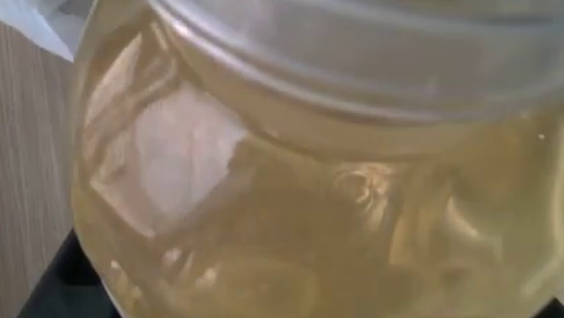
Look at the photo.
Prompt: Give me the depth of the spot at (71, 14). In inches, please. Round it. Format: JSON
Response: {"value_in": 16}

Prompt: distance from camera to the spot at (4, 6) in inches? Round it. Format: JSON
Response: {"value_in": 13}

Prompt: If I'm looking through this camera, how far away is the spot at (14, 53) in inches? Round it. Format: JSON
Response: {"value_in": 14}

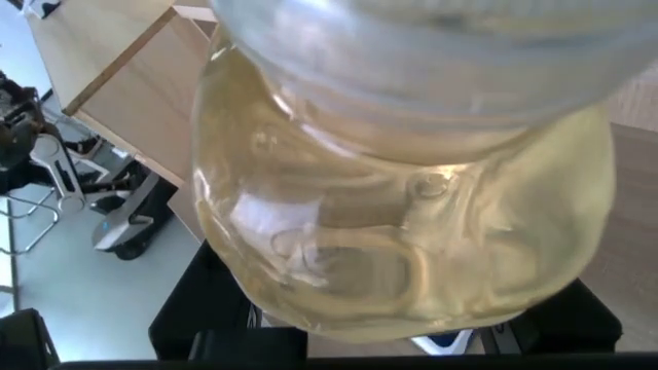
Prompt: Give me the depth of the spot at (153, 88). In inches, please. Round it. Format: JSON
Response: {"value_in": 27}

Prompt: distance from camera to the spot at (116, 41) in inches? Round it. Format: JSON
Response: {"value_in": 27}

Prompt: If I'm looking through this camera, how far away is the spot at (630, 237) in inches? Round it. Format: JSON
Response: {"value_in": 14}

